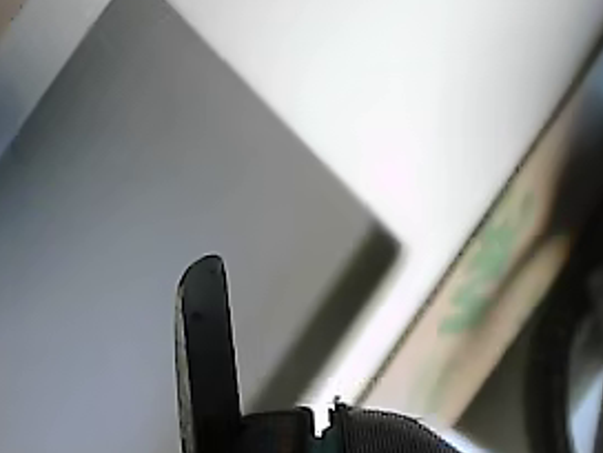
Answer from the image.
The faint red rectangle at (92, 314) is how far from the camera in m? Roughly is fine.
I'd need a view that shows the faint red rectangle, and this one doesn't.

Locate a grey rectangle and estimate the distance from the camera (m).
(60, 263), 0.15m

